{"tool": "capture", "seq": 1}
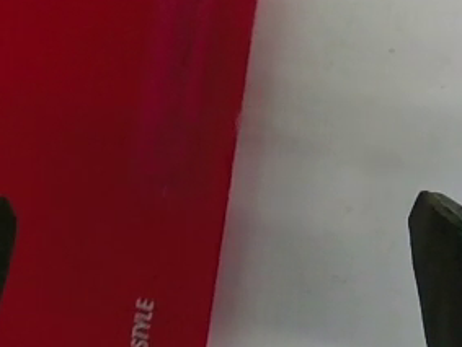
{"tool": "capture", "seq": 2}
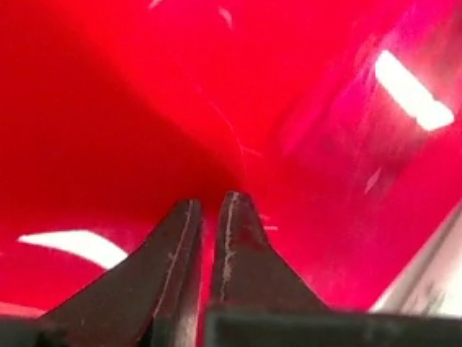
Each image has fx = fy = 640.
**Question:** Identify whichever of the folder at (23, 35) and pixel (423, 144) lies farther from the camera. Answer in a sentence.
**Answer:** Of the folder at (23, 35) and pixel (423, 144), the more remote from the camera is pixel (423, 144).

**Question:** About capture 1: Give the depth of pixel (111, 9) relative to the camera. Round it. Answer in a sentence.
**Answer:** The estimated depth of pixel (111, 9) from the camera is 25 centimetres.

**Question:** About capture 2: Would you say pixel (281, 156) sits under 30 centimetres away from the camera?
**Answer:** yep

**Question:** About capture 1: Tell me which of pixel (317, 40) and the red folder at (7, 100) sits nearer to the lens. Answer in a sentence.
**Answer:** Out of pixel (317, 40) and the red folder at (7, 100), closest to the camera is pixel (317, 40).

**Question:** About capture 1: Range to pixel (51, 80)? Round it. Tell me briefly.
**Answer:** In camera coordinates, pixel (51, 80) has a depth of 26 centimetres.

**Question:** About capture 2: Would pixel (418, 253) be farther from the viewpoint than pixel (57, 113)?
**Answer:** yep

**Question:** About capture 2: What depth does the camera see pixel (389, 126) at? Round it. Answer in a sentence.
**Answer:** As far as I can tell, pixel (389, 126) is 16 centimetres from the camera.

